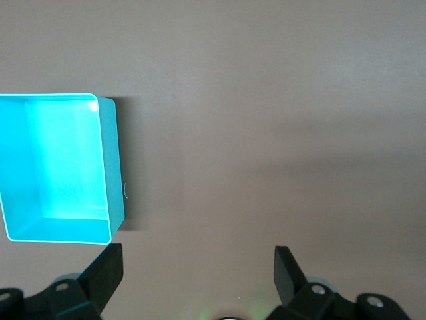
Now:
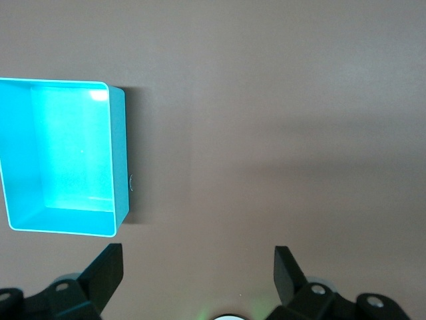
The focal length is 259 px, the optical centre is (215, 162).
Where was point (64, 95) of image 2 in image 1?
[57, 107]
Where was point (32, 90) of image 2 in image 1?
[26, 104]
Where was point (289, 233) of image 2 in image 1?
[284, 233]
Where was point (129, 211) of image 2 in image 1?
[125, 218]
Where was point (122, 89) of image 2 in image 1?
[113, 99]
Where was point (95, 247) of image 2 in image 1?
[92, 254]
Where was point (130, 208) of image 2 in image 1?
[125, 215]
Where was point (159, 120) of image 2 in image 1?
[150, 127]
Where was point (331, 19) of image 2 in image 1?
[311, 22]
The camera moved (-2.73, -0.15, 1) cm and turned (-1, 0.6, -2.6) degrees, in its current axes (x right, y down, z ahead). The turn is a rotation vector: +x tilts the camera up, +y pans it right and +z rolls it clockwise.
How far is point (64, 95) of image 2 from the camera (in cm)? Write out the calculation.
Match in image 1: (57, 107)
Lens distortion: small
With the camera's turn undone = (57, 107) rotated by (1, -0.6, 2.6) degrees = (55, 95)
Parallax in x = 55 − 64 = -9 px, too small to triangulate
Depth by eye ≈ 59.0 cm
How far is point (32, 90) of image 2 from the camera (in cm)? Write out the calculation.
Match in image 1: (26, 104)
Lens distortion: small
With the camera's turn undone = (26, 104) rotated by (1, -0.6, 2.6) degrees = (24, 90)
Parallax in x = 24 − 32 = -8 px, too small to triangulate
Depth by eye ≈ 59.1 cm
